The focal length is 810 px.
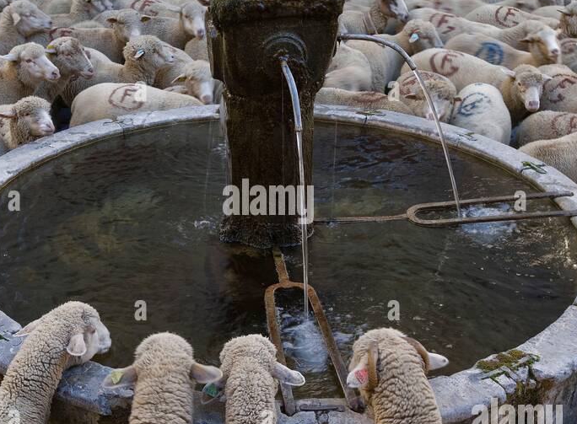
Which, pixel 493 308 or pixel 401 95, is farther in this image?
pixel 401 95

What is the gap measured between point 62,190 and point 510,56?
16.5 feet

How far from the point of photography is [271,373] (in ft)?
10.7

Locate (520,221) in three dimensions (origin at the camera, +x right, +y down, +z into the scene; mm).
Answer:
(1393, 58, 4905)

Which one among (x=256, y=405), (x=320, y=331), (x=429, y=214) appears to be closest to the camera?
(x=256, y=405)

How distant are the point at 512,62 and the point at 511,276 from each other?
14.4ft

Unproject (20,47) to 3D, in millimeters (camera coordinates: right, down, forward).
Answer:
(-2264, -1387, 6824)

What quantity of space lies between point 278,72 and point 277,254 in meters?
1.00

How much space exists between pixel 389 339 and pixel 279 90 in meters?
1.53

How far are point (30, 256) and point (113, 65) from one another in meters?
3.63

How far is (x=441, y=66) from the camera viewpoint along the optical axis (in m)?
7.60

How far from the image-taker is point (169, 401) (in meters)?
3.12

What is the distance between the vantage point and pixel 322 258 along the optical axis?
177 inches

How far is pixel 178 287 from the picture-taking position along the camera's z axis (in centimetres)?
418

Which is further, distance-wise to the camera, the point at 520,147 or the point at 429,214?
the point at 520,147

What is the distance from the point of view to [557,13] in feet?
31.8

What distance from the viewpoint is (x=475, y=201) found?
497 cm

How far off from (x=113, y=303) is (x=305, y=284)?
3.19ft

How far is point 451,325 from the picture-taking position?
3.96 m

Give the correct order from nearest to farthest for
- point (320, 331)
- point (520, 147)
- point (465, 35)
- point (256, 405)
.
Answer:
point (256, 405) → point (320, 331) → point (520, 147) → point (465, 35)

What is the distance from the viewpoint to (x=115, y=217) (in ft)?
15.9

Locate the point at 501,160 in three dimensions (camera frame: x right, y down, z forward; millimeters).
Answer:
(1446, -347, 5547)

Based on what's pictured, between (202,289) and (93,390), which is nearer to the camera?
(93,390)
